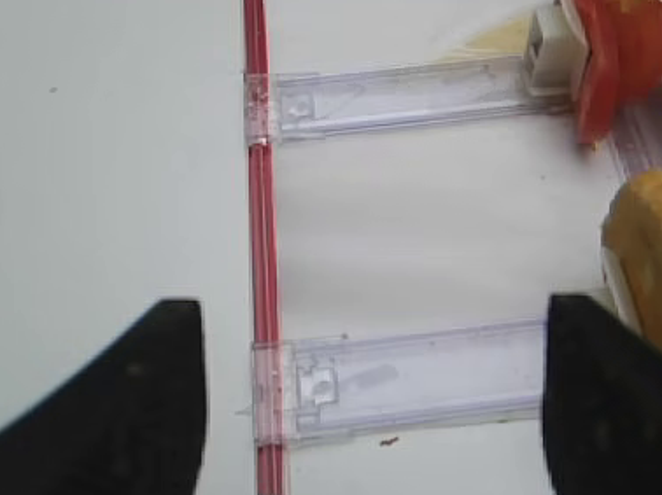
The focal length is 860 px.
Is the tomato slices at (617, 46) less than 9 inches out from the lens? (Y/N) N
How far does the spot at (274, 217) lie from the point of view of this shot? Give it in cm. 37.6 centimetres
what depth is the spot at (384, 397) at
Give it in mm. 336 millimetres
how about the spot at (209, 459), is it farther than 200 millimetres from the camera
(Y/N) Y
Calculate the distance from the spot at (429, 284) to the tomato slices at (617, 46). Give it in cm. 12.6 centimetres
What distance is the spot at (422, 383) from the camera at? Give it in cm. 33.8 centimetres
